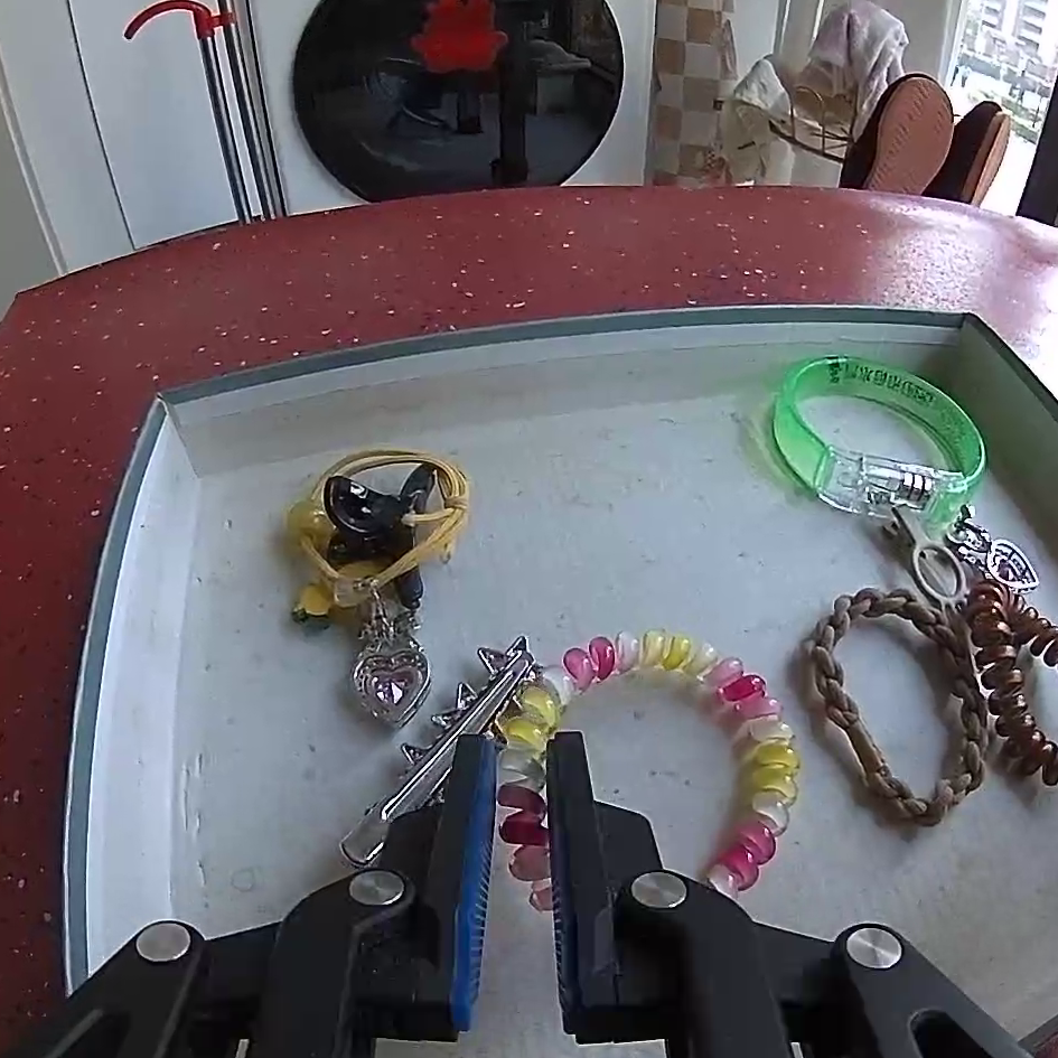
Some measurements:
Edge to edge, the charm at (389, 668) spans 1.8 cm.
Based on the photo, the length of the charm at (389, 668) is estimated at 2.7 cm.
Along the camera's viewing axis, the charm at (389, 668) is 15.6 cm out.
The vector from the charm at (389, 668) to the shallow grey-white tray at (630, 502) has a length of 8.2 cm.
